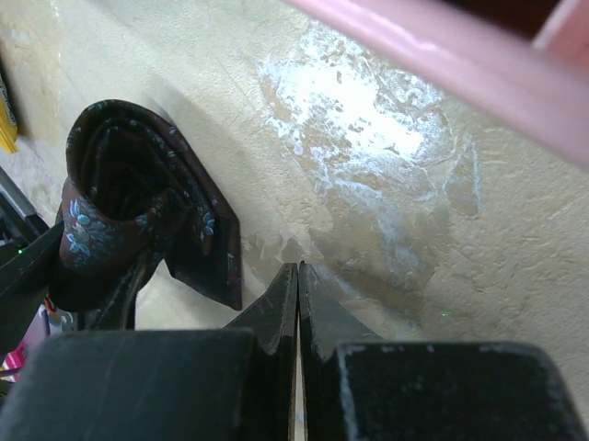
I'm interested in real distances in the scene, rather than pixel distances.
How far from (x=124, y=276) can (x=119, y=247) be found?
0.021 metres

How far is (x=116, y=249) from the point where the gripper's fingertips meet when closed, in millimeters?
77

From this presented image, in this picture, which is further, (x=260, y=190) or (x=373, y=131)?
(x=260, y=190)

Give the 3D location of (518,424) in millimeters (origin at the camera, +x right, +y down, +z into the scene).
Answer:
(18, 16, 29)

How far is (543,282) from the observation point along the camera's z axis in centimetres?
10.9

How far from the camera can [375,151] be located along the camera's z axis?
12.8 cm

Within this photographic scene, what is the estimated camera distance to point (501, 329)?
0.399 feet

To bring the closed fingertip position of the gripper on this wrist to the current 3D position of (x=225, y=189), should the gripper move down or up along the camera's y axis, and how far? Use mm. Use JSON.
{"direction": "up", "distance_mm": 36}

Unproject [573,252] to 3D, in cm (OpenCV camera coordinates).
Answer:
(7.7, 0.7, 10.2)

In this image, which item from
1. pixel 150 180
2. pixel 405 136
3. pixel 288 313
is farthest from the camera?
pixel 150 180

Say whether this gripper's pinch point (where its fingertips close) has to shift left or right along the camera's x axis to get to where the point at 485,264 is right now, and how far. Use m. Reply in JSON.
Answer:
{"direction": "right", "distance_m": 0.062}

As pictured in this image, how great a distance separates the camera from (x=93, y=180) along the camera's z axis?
15.9 centimetres

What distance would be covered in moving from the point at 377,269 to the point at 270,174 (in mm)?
63

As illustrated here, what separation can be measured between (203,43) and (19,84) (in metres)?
0.238

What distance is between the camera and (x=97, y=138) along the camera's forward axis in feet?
0.538

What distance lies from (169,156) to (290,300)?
0.384 feet

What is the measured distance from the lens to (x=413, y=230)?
0.424ft

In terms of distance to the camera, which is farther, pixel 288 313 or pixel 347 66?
pixel 347 66

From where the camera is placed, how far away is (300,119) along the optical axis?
5.64 inches

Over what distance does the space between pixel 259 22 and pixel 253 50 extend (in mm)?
11

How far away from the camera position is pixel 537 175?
10.1 centimetres

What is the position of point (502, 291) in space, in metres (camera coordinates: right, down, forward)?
(0.065, 0.021, 0.117)

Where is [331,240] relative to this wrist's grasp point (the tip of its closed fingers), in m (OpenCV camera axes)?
(0.014, -0.012, 0.004)

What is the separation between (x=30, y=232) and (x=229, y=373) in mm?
476

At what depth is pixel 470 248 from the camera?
4.69 inches

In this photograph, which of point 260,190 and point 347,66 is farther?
point 260,190

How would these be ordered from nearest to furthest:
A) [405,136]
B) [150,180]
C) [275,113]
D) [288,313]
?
[288,313], [405,136], [275,113], [150,180]
